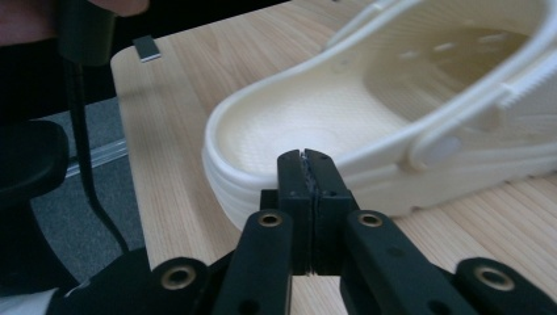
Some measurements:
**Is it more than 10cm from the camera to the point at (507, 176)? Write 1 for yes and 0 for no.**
1

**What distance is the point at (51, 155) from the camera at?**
Around 25cm

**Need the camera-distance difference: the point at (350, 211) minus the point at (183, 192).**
Around -11cm

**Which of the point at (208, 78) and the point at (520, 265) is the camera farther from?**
The point at (208, 78)

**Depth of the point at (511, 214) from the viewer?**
Around 15cm

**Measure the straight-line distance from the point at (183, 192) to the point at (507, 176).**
Around 19cm

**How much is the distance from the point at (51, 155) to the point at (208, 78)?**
Around 15cm

